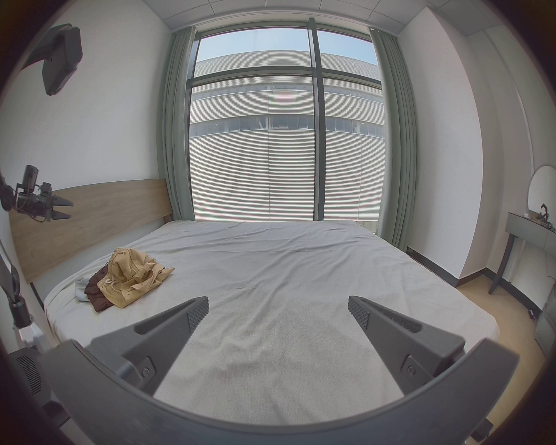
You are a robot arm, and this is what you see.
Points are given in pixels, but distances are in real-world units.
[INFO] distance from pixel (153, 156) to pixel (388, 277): 2.14 meters
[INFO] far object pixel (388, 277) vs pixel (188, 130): pixel (188, 130)
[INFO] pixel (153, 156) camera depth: 1.22 meters
